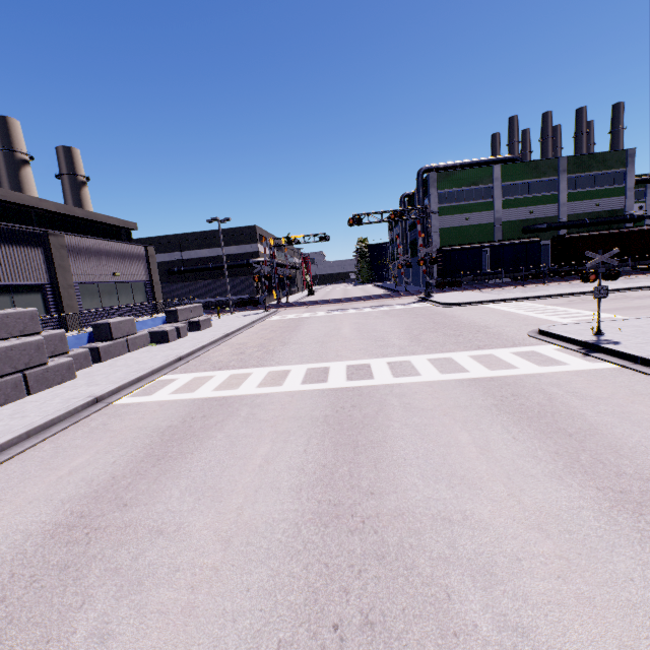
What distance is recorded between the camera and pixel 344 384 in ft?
31.3

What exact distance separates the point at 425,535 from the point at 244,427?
459 cm

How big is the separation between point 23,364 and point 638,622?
48.3 feet

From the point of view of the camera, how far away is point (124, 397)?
34.0 feet

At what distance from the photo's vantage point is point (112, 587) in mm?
3576

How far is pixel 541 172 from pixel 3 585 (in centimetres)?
5358

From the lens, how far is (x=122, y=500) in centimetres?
511

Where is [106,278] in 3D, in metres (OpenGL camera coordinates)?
(-13.18, 2.78, -19.58)

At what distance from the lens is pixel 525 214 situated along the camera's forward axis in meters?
42.0

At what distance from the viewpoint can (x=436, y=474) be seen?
497 cm

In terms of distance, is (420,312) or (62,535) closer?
(62,535)

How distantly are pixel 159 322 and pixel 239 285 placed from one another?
65.0 ft

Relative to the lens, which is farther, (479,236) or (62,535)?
(479,236)

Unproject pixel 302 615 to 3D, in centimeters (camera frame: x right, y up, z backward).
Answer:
(-22, -275, -307)

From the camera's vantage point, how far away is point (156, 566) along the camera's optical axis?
3.80 metres

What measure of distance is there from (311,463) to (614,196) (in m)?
54.4

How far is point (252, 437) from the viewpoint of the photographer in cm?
679

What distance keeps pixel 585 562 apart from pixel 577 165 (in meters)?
52.4

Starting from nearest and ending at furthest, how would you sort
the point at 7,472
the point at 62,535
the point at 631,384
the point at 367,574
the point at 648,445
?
the point at 367,574 < the point at 62,535 < the point at 648,445 < the point at 7,472 < the point at 631,384

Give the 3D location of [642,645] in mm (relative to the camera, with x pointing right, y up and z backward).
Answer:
(2525, -2550, -2586)

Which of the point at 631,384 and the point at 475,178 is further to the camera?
the point at 475,178

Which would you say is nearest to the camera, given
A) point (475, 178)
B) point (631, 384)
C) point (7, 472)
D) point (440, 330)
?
point (7, 472)

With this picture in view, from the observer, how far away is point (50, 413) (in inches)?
342
